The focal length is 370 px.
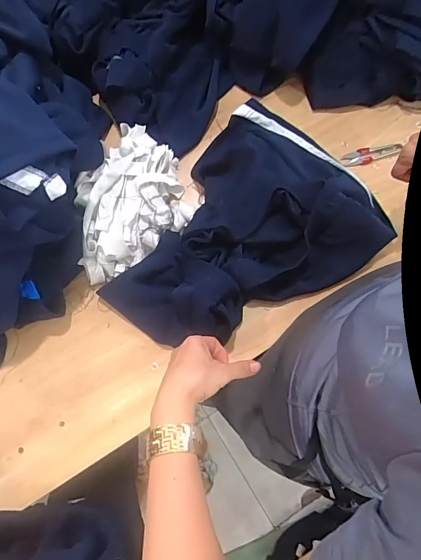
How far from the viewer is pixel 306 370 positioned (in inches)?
18.36

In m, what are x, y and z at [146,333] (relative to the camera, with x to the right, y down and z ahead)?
(-0.096, 0.082, 0.565)

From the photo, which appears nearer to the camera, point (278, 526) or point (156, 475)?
point (156, 475)

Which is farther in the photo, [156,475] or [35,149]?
[35,149]

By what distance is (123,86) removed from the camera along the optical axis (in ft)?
1.979

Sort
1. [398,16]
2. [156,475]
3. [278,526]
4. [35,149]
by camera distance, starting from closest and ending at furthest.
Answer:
[156,475] < [35,149] < [398,16] < [278,526]

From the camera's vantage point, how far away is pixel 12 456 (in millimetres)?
531

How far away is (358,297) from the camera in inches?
18.97

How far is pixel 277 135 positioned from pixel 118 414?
0.514 meters

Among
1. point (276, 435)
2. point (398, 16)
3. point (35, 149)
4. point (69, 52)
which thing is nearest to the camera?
point (35, 149)

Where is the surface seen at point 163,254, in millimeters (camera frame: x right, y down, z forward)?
(-72, -39, 565)

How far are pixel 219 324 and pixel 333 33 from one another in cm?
48.2

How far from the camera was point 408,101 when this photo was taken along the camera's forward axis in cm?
63.1

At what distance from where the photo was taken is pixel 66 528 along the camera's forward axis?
50.8 cm

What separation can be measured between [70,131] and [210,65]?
278mm

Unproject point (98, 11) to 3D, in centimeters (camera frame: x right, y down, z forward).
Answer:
(-18.3, -44.1, 61.0)

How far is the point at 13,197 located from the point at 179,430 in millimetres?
312

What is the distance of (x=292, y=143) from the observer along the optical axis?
62.9 centimetres

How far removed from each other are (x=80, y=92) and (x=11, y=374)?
0.481 m

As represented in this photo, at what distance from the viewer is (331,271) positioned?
56.6 cm

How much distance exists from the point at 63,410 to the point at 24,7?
600 mm

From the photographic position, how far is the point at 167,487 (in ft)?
0.971
